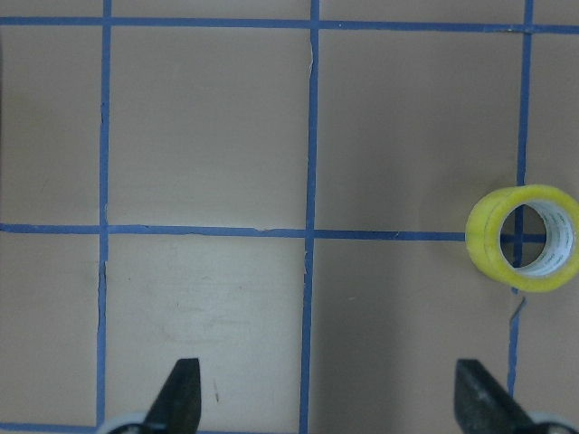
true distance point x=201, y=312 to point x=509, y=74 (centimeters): 45.1
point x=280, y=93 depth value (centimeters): 48.5
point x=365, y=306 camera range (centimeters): 49.2
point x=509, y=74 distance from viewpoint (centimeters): 48.1
